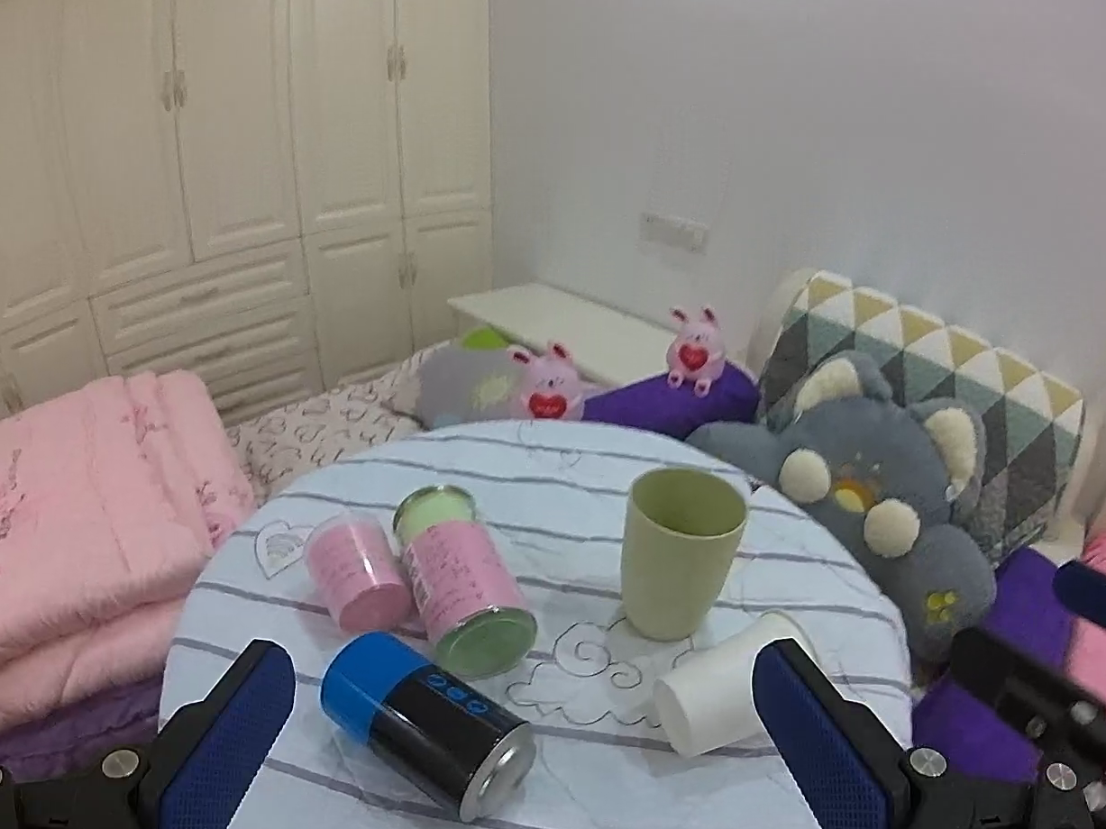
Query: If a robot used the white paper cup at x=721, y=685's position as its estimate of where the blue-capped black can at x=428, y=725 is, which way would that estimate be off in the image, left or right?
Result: right
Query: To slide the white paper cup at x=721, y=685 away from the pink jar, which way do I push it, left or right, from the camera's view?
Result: right
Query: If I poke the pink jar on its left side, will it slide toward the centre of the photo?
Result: yes
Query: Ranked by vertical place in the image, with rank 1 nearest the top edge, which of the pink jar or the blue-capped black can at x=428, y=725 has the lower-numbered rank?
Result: the pink jar
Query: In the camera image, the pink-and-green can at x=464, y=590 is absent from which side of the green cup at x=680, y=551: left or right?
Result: right
